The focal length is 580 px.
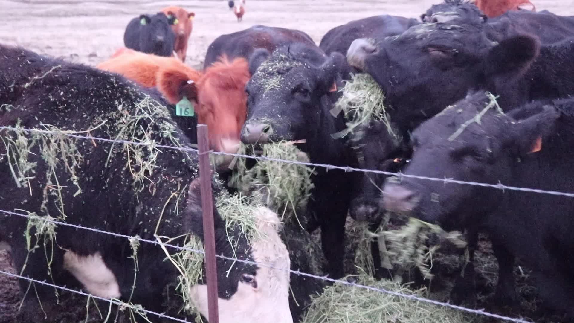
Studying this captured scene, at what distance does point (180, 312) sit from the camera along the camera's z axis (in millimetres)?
4230

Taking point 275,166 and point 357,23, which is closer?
point 275,166

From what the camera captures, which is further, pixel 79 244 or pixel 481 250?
pixel 481 250

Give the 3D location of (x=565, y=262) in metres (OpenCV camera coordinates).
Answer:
(1.69, 0.61, 3.52)

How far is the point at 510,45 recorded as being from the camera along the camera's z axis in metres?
3.96

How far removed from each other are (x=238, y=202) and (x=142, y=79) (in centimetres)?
318

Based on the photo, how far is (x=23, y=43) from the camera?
21812 mm

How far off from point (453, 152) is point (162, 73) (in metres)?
2.98

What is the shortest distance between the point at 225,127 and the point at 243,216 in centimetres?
186

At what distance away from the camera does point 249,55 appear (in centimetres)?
601

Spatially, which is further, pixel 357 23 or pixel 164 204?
pixel 357 23

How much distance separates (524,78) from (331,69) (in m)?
1.47

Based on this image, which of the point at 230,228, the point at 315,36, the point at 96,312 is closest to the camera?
the point at 230,228

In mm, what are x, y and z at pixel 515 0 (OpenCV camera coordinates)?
(2885, -2028, 7316)

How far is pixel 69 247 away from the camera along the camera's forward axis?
3834 millimetres

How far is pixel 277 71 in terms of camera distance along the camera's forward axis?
15.1 feet

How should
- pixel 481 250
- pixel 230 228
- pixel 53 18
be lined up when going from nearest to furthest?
pixel 230 228 → pixel 481 250 → pixel 53 18

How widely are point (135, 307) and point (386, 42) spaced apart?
100 inches

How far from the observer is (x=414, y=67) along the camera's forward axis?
4121 millimetres

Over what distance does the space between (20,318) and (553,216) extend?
3.97 metres

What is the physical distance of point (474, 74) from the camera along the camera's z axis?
4.13 metres

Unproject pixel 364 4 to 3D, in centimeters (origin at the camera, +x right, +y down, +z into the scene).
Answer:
(528, -1070, 3962)

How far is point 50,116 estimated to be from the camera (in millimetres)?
3814
